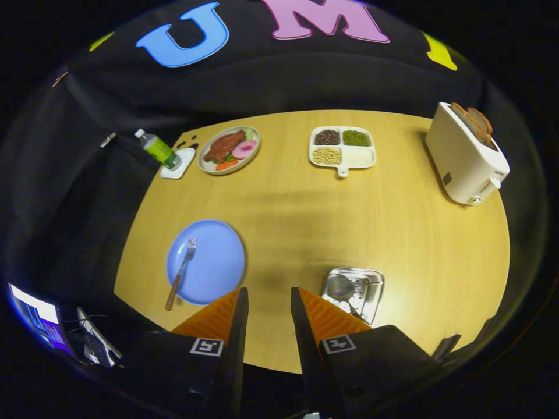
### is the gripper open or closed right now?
it's open, with a clear gap between the two fingers.

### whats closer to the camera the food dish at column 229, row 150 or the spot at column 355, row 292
the spot at column 355, row 292

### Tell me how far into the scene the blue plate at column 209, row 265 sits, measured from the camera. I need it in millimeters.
~378 millimeters

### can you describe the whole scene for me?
a light wooden table is set up with food and kitchen items, including a blue plate with a fork, a plate of food, a sectioned white tray, a metal tray and a white toaster with bread in it. a green bottle stands near the far left corner, and colorful letters hang on the dark cloth behind the table. the gripper reaches in from the bottom.

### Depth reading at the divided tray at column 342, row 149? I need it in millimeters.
~419 millimeters

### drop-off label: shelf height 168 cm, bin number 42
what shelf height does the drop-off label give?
168 cm

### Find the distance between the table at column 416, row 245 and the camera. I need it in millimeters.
~283 millimeters

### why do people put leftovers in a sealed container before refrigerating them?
it keeps the food from drying out and stops smells from spreading in the fridge.

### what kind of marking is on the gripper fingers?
black and white square tags

